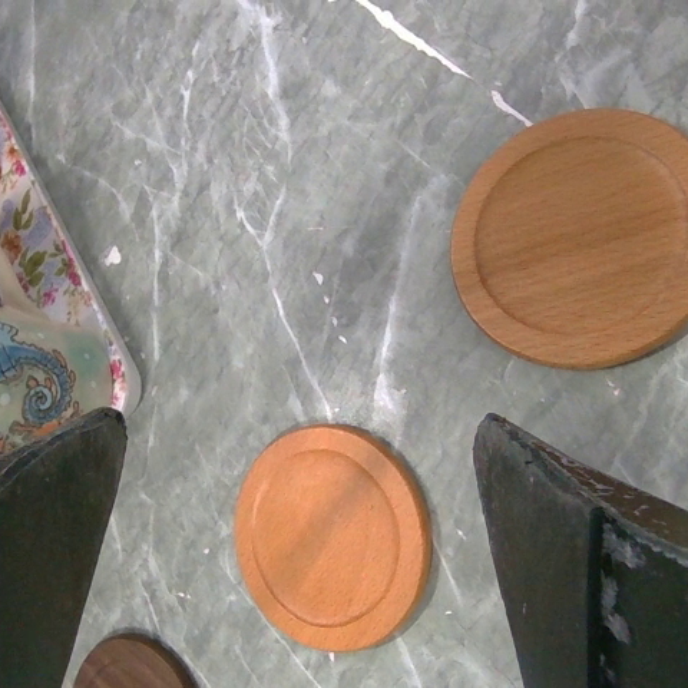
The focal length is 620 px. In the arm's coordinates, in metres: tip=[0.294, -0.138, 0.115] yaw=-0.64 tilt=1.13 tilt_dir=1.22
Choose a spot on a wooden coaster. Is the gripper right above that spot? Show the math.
Wooden coaster: pixel (589, 222)
Where the gripper would land: (442, 432)
Gap right in the image ~ 0.057 m
Gap up in the image ~ 0.070 m
Image right, in the arm's axes = (cos(yaw), sin(yaw)) = (cos(-0.64), sin(-0.64)) = (0.802, -0.597)
Image up, in the arm's axes = (-sin(yaw), cos(yaw)) = (0.597, 0.802)
Move = gap right * image right + gap up * image up = 0.057 * (0.802, -0.597) + 0.070 * (0.597, 0.802) = (0.088, 0.022) m
New position = tip + move = (0.294, -0.138) + (0.088, 0.022) = (0.382, -0.116) m
Distance to move = sqrt(0.088**2 + 0.022**2) = 0.091 m
Lined up (within 0.02 m)? 0.091 >= 0.02, so no
